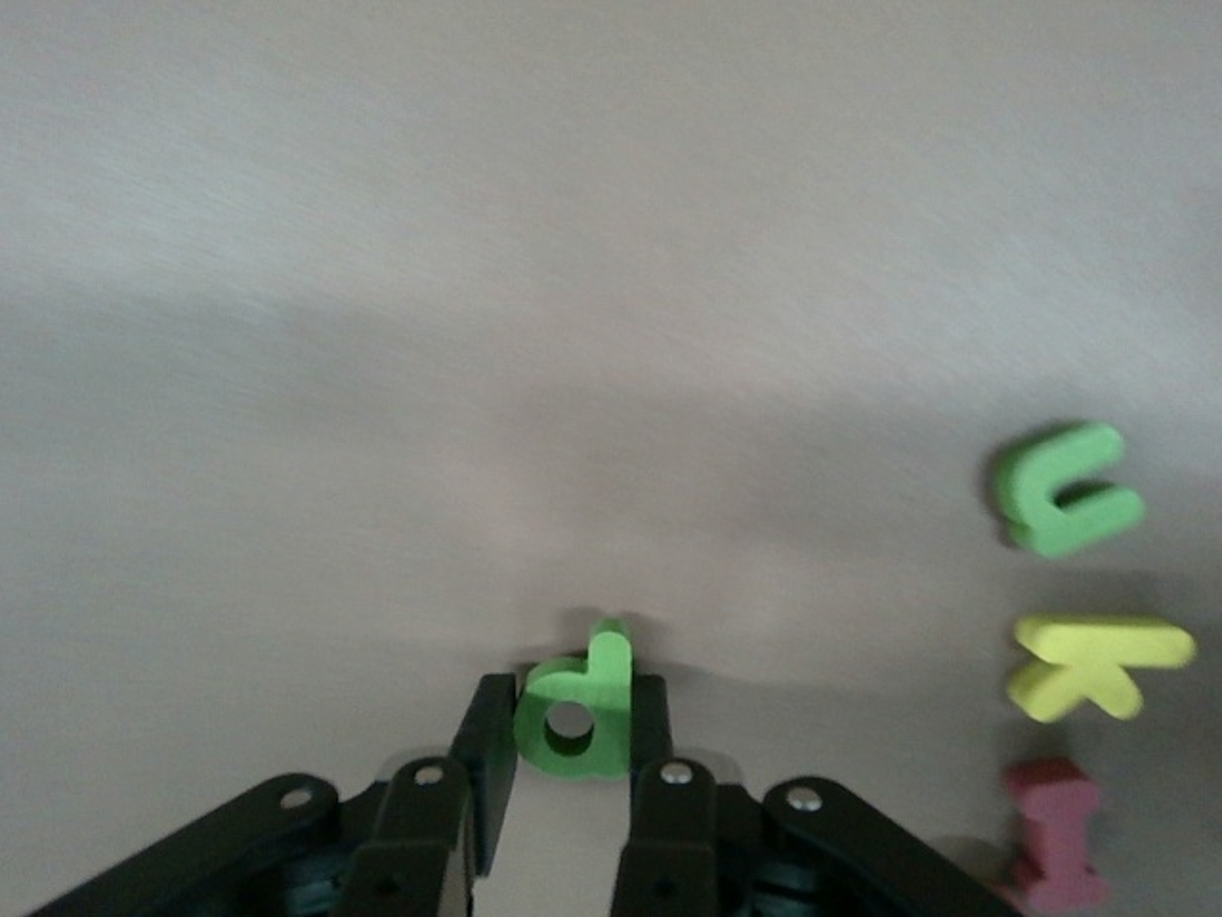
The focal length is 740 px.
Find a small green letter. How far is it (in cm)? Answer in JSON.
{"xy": [598, 675], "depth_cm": 15.1}
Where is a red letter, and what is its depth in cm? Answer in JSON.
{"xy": [1056, 860], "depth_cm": 16.4}
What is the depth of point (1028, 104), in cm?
14.6
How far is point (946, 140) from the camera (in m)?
0.147
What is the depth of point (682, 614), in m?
0.163
